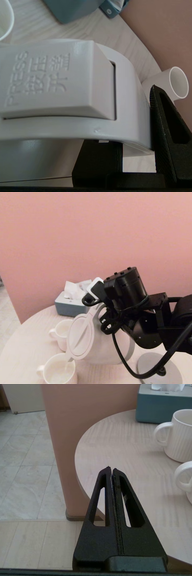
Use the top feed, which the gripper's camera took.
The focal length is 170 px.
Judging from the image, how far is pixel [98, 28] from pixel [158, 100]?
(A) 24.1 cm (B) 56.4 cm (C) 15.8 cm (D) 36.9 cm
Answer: (D)
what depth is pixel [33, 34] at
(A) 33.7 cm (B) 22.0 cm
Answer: (A)
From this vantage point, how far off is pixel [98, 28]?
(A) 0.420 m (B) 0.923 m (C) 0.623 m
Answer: (A)
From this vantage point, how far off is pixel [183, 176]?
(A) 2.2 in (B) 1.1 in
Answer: (A)
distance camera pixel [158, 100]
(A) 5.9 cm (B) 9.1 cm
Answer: (B)
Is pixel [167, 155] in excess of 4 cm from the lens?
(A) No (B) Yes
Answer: (B)
